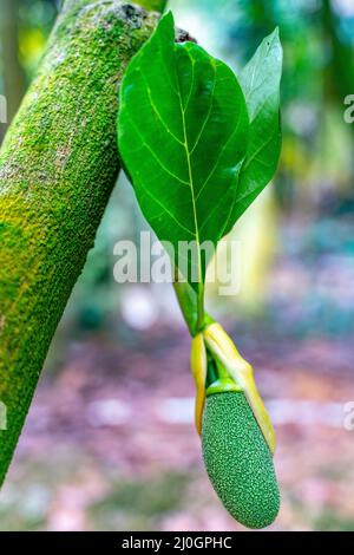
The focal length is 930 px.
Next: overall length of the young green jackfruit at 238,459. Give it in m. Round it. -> 0.05 m
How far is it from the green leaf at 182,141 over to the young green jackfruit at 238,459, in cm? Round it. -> 12 cm
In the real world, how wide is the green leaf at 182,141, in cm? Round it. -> 5 cm
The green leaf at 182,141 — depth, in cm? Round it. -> 35 cm
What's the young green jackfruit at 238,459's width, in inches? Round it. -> 1 in
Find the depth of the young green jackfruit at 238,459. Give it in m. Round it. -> 0.36 m
